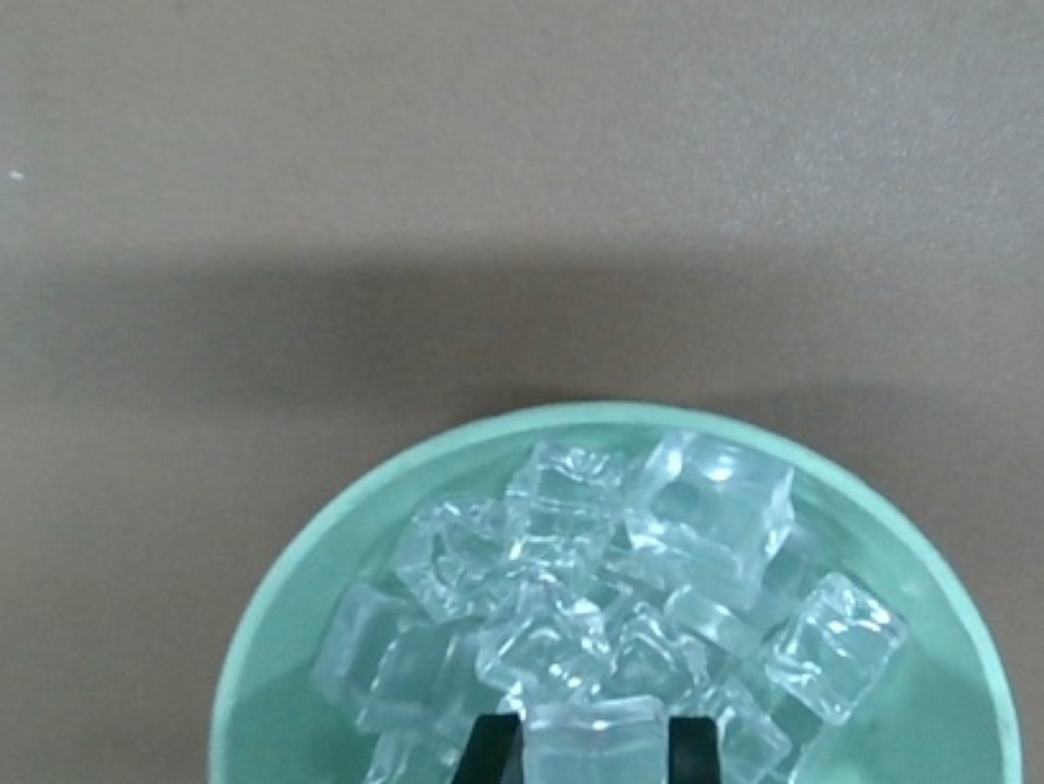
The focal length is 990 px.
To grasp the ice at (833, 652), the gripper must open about 2.1cm.
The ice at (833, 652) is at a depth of 18.7cm.
